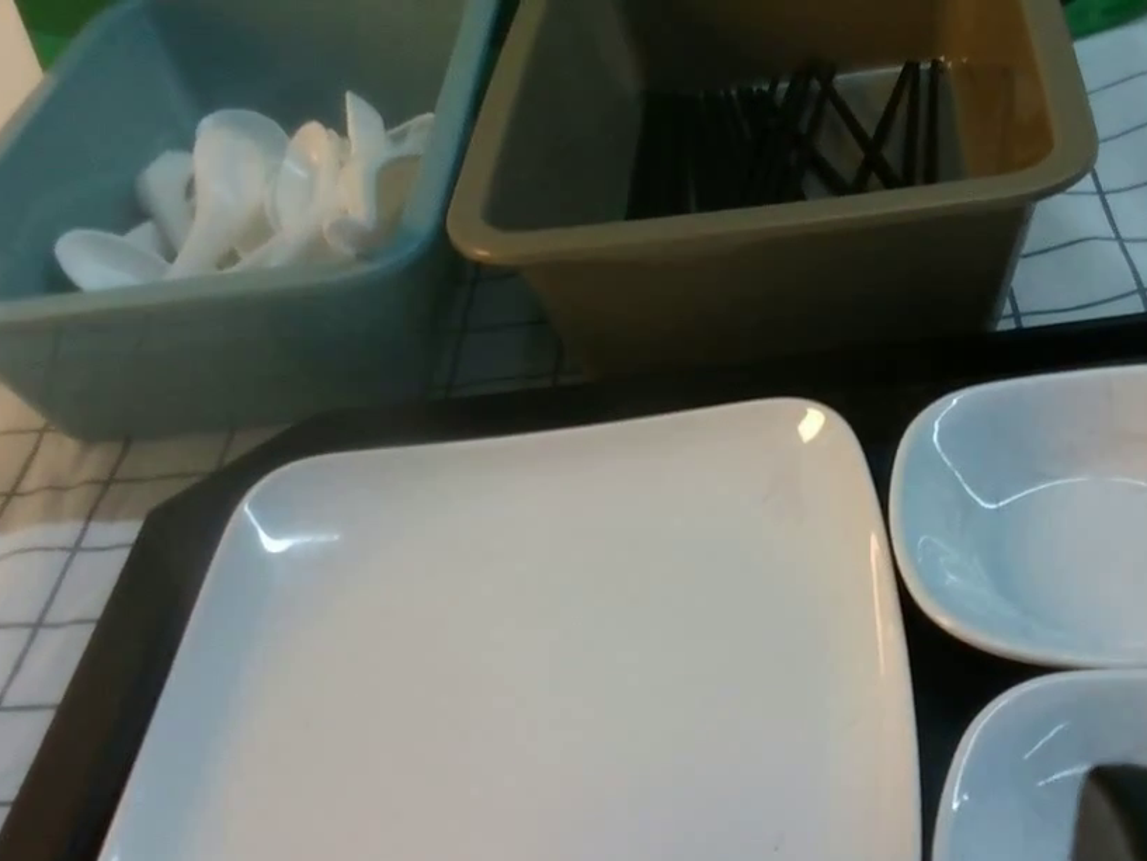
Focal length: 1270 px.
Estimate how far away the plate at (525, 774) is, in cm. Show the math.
True span ≈ 24.7 cm
Opposite edges: (157, 705), (911, 705)
Span in pixels = 911 − 157 = 754 px
Depth = focal length × true span ÷ span in pixels = 1270 × 24.7 ÷ 754 = 41.6 cm
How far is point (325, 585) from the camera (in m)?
0.471
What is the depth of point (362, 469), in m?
0.488
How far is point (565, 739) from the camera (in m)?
0.407
